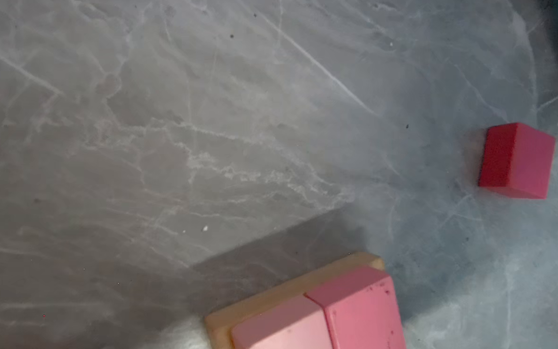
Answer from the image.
<question>Is the spot at pixel (376, 150) nearer the camera than the spot at pixel (236, 147) is? (yes/no)</question>
<answer>no</answer>
<question>Quick sanity check: the spot at pixel (65, 85) more than 0.067m out from the camera? (yes/no)</question>
<answer>yes</answer>
<question>How far does the camera sit from the spot at pixel (525, 288), in meters?</question>
<answer>0.200</answer>
<question>Tell me how far into the scene the spot at pixel (14, 282) sits, measured from the camera. (Unit: meters)</question>
<answer>0.089</answer>
<question>Tell me which of the spot at pixel (357, 2) and the spot at pixel (53, 117) is more distant from the lens.</question>
<answer>spot at pixel (357, 2)</answer>
